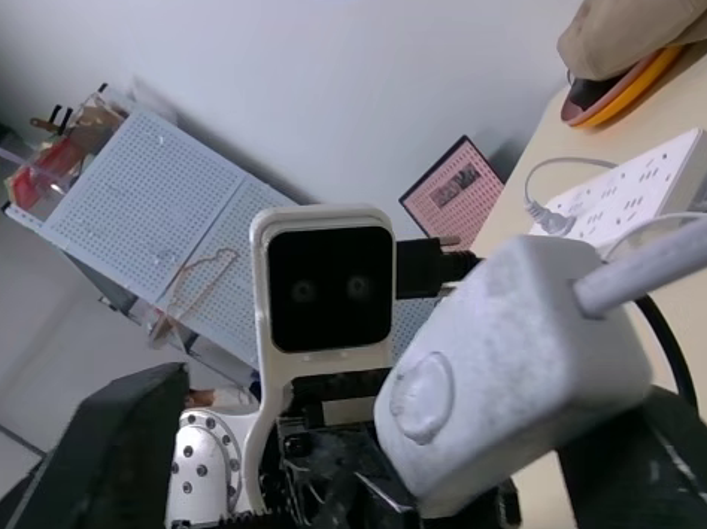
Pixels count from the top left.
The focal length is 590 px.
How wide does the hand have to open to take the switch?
~2.4 cm
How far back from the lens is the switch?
~7.0 cm
